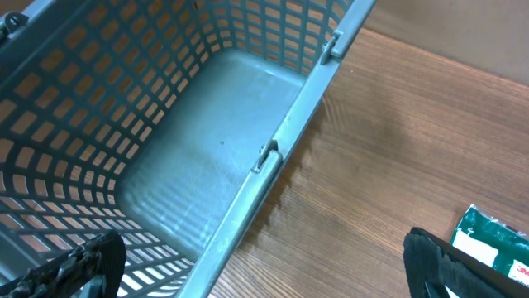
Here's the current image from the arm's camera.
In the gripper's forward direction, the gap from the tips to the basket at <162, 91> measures 14.8 in.
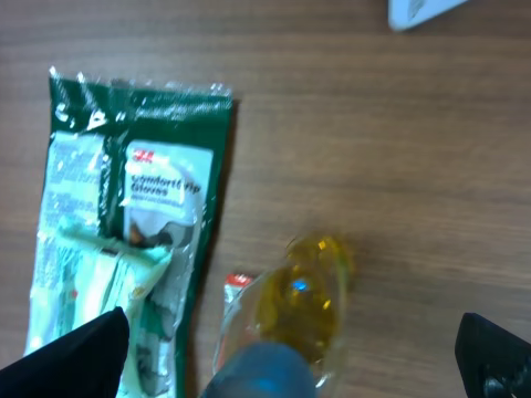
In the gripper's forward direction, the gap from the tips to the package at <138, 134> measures 6.8 in.
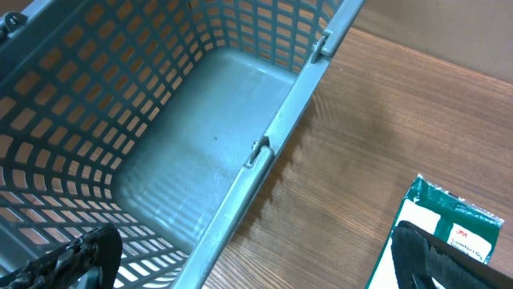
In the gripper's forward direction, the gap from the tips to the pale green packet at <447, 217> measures 9.6 in.
